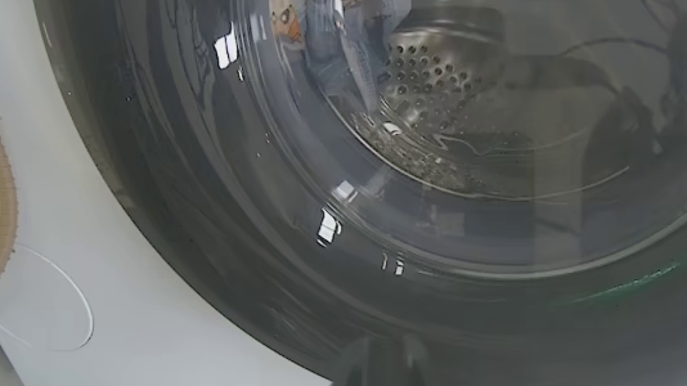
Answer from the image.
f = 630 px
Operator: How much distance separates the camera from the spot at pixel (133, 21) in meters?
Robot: 0.322
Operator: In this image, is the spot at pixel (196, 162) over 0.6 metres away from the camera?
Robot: No
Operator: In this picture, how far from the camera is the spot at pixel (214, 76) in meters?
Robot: 0.344
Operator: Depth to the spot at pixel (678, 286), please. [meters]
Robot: 0.330
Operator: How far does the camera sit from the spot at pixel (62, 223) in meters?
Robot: 0.434
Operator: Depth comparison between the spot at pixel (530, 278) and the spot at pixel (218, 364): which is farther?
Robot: spot at pixel (218, 364)
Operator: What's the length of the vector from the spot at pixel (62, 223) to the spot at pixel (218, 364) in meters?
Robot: 0.146
